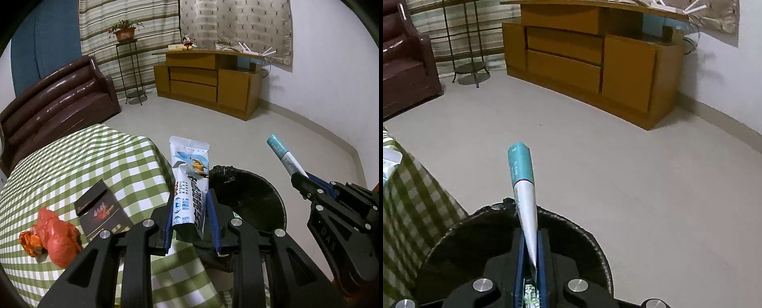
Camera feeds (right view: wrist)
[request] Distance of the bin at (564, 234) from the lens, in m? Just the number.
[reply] 0.276
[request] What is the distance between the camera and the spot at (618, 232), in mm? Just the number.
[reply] 813
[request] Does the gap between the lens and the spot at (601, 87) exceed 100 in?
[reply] No.
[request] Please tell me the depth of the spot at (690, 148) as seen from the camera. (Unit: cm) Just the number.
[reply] 123.4
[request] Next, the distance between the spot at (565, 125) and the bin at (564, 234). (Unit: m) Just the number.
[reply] 1.094
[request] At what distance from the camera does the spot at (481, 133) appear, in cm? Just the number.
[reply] 126.4
